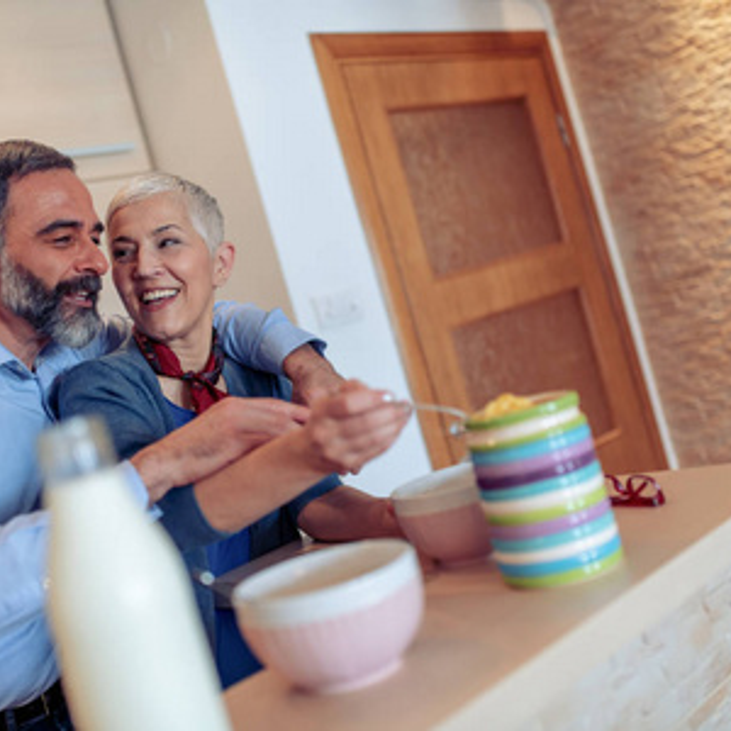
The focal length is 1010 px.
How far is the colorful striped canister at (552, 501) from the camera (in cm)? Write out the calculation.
Opposite edges: (530, 395), (577, 582)
Actual size ≈ 16.7 cm
Size in pixels = √((577 - 530)² + (582 - 395)²) = 193 px
Distance from the camera = focal length · actual size / size in pixels = 1010 · 16.7 / 193 = 87.4 cm
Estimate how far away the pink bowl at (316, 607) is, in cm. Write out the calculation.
Opposite edges: (232, 603), (423, 603)
Actual size ≈ 14.2 cm
Size in pixels = 423 - 232 = 191 px
Distance from the camera = focal length · actual size / size in pixels = 1010 · 14.2 / 191 = 75.1 cm
